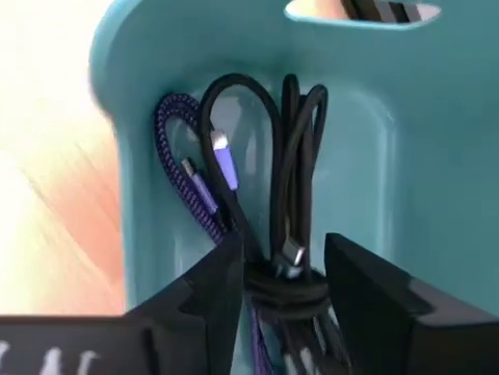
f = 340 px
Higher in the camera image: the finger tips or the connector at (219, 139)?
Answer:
The connector at (219, 139).
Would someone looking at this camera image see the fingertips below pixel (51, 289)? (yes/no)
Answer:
No.
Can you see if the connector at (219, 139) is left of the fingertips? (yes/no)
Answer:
Yes.
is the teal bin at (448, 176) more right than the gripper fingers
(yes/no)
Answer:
Yes.
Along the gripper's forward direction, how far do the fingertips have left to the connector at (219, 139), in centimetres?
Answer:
3.5 centimetres.
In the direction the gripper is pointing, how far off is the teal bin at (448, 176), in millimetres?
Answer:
42 millimetres.
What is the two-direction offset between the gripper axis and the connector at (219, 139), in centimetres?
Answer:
Left: 2.2 centimetres / up: 2.8 centimetres.
